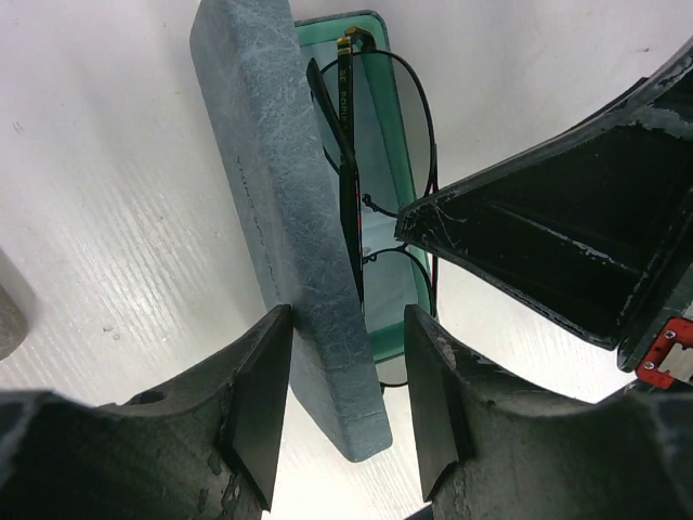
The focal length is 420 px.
nearer the camera, the surface at <3, 173> or the surface at <262, 51>: surface at <262, 51>
viewer distance to the raised lid at pixel <286, 195> (cm): 12
closest to lens, the surface at <237, 75> or the surface at <165, 146>: surface at <237, 75>
excess range of the surface at <147, 204> relative to the surface at <668, 320> (cm): 9
viewer distance to the surface at <10, 129> (cm): 17
